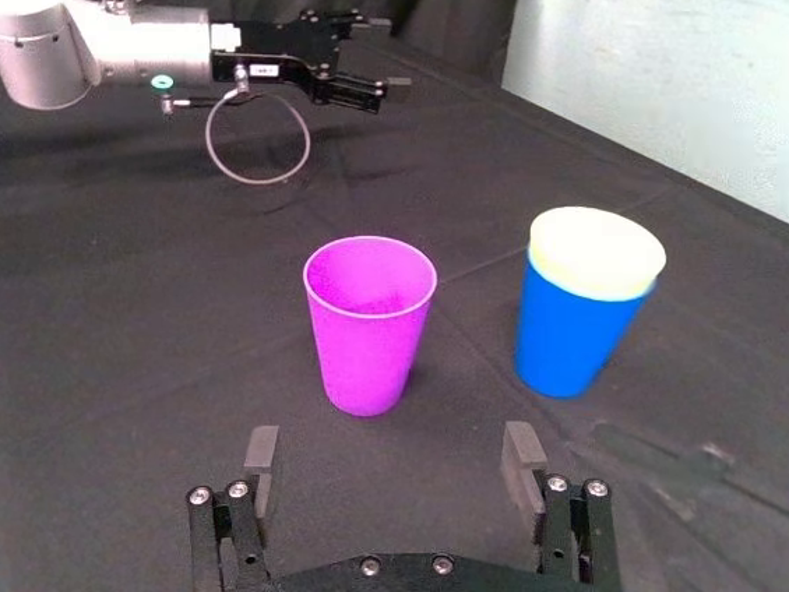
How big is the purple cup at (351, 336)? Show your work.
True span: about 9.2 cm
Opposite edges: (332, 402), (381, 238)
Apparent span = sqrt((381 - 332)^2 + (402 - 238)^2) = 171 px
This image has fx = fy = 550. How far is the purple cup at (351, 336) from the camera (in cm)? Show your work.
Distance from the camera = focal length * true span / apparent span = 550 * 9.2 / 171 = 29.6 cm
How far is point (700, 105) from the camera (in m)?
0.767
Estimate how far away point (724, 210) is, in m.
0.486
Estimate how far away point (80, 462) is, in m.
0.268
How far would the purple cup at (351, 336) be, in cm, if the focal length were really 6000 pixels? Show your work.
Distance from the camera = focal length * true span / apparent span = 6000 * 9.2 / 171 = 322.8 cm
